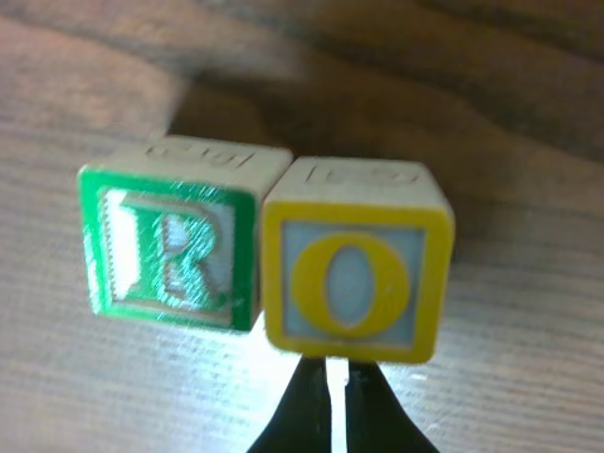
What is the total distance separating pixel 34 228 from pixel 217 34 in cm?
6.9

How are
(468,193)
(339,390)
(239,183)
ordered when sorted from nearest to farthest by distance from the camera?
(239,183) < (468,193) < (339,390)

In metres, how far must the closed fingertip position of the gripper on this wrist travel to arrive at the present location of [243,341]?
0.028

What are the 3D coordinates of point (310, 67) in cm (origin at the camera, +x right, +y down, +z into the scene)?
(0.2, -3.3, 8.4)

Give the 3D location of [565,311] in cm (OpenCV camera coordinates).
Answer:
(6.4, 2.0, 9.4)

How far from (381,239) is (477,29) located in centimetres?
4.7

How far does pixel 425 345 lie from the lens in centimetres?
6.8

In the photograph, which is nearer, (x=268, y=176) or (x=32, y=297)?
(x=268, y=176)

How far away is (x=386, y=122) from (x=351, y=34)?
0.062ft

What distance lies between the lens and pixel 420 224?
61 mm

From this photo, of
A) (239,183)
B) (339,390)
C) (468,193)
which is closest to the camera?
(239,183)

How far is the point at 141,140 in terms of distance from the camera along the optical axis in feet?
0.312

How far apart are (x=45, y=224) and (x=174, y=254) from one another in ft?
0.192

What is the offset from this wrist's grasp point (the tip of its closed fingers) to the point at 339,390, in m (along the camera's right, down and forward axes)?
(0.005, 0.012, 0.019)

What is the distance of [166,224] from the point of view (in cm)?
6.7

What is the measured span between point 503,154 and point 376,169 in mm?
28

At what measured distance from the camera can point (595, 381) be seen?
0.328 ft

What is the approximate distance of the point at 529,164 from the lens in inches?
3.29

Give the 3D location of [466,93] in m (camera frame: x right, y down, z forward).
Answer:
(0.033, -0.027, 0.081)

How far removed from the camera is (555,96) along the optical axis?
7.8 cm

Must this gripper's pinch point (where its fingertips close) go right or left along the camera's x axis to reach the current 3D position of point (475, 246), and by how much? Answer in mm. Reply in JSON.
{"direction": "right", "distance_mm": 35}

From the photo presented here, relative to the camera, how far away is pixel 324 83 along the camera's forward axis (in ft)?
0.277

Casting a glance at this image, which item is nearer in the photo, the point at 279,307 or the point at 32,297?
the point at 279,307

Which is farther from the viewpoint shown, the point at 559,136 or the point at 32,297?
the point at 32,297

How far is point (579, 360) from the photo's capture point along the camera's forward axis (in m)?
0.099

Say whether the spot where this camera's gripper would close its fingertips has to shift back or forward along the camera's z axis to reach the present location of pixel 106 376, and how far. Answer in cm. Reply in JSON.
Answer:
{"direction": "forward", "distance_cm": 3.0}
